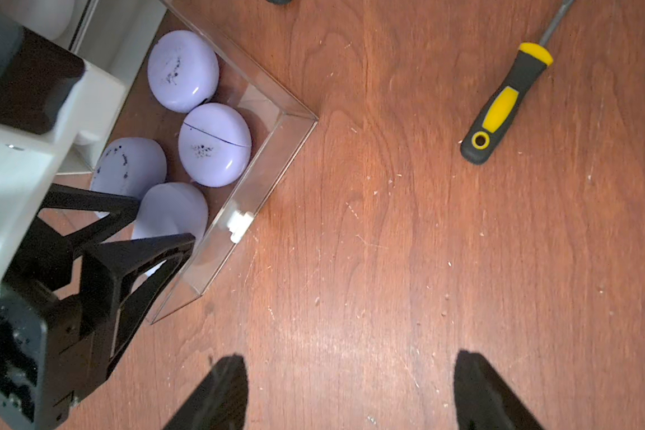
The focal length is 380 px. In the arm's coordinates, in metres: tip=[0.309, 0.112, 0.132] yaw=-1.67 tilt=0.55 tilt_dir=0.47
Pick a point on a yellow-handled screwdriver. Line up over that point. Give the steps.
Yellow-handled screwdriver: at (489, 129)
Spot straight below the gripper: (425, 260)
Error right in the image ≈ 0.032 m
Error up in the image ≈ 0.068 m
Image right, in the arm's axes = (cos(yaw), sin(yaw)) = (cos(-1.67), sin(-1.67)) = (-0.099, -0.995)
Image up, in the arm's axes = (-sin(yaw), cos(yaw)) = (0.995, -0.099)
Move = error right × image right + error up × image up = 0.032 × (-0.099, -0.995) + 0.068 × (0.995, -0.099) = (0.064, -0.039) m
New position = tip + move = (0.309, 0.112) + (0.064, -0.039) = (0.373, 0.073) m
Length of the move = √(0.064² + (-0.039)²) = 0.075 m
Lined up already (within 0.02 m)? 0.075 ≥ 0.02, so no
